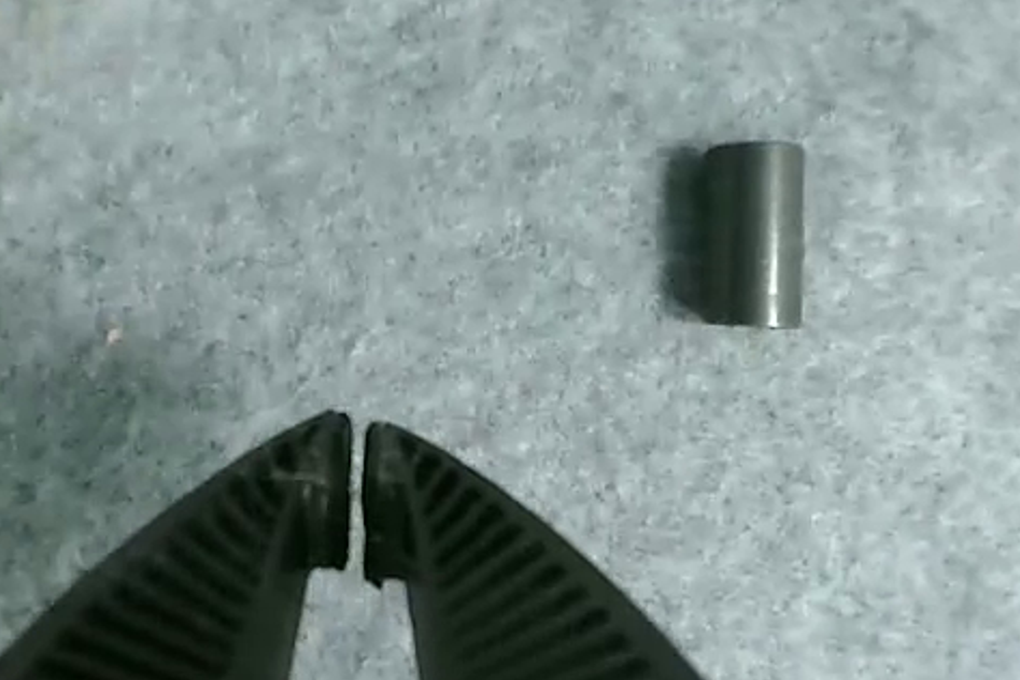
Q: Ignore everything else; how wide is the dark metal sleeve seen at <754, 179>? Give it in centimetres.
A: 1.7 centimetres.
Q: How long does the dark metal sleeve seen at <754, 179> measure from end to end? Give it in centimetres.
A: 3.3 centimetres.
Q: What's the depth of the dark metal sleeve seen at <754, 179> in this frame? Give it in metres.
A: 0.177 metres.
